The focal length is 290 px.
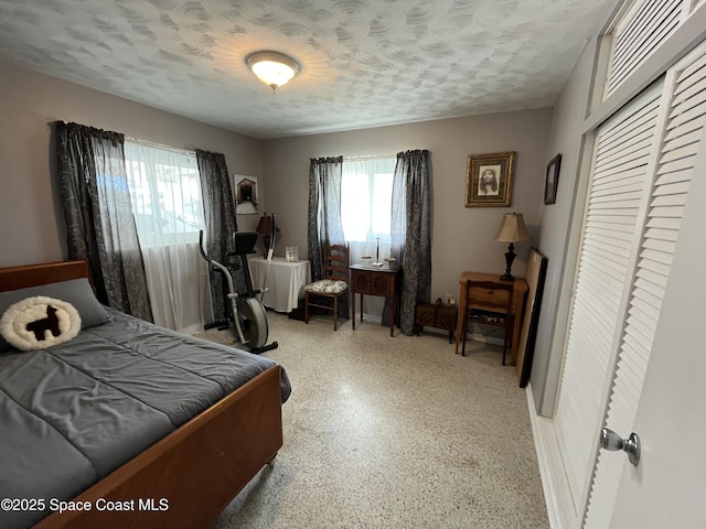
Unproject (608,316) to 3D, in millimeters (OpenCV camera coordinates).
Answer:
(1084, 222, 1227)

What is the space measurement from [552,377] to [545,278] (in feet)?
2.30

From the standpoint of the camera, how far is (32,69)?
6.79 feet

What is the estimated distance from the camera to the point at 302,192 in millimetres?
3939

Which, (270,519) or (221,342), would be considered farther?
(221,342)

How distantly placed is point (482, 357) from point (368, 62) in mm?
2733

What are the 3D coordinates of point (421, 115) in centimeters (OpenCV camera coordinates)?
(71, -154, 298)

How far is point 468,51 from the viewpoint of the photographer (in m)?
1.78

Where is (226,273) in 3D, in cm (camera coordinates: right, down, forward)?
(-128, 9, 293)

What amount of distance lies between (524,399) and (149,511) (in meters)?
2.39

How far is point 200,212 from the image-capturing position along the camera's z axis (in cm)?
330

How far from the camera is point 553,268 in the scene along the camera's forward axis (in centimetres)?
196

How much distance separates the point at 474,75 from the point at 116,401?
2861mm

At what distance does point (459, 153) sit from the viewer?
3.05 meters

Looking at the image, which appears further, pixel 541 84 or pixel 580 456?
pixel 541 84

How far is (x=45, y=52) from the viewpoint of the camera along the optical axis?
1841 millimetres

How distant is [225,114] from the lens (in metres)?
3.01

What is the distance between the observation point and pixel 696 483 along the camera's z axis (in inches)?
17.6

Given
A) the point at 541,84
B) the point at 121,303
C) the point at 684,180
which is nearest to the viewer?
the point at 684,180

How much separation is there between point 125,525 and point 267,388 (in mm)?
684

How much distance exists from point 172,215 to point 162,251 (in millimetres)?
396

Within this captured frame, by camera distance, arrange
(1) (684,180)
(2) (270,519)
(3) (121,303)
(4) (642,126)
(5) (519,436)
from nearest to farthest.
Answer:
(1) (684,180) → (4) (642,126) → (2) (270,519) → (5) (519,436) → (3) (121,303)

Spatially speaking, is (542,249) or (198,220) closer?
(542,249)
